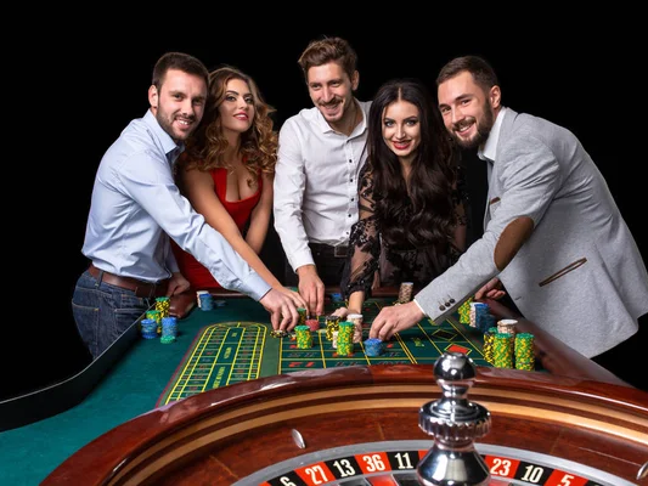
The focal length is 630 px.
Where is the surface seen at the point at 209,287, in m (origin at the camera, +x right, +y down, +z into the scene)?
(-0.71, 0.28, 3.93)

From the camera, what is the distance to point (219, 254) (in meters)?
3.28

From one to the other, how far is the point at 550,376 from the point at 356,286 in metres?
1.91

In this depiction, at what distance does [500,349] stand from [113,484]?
1.61 meters

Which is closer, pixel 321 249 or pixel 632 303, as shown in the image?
pixel 632 303

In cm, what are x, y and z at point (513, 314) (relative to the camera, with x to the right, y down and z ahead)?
(95, 36, 319)

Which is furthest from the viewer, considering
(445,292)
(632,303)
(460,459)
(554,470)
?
(632,303)

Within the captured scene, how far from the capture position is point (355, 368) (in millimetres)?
1647

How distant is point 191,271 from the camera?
4.12 m

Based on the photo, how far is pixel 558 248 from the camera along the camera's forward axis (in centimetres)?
313

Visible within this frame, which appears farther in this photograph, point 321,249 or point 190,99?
point 321,249

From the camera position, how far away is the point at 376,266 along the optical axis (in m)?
3.61

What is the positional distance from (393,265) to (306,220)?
784 millimetres

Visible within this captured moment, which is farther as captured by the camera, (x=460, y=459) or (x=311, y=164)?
(x=311, y=164)

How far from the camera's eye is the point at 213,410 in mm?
1428

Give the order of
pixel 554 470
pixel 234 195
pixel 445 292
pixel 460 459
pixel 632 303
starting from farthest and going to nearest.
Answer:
pixel 234 195
pixel 632 303
pixel 445 292
pixel 554 470
pixel 460 459

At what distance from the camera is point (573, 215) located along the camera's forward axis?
10.3 ft

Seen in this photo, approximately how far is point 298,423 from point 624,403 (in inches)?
29.5

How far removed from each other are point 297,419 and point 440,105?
2.19m

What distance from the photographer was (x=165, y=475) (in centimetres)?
129

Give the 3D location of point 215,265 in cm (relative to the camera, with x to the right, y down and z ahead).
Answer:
(-56, 12, 329)

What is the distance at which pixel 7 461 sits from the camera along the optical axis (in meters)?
1.58

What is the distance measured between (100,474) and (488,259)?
78.6 inches
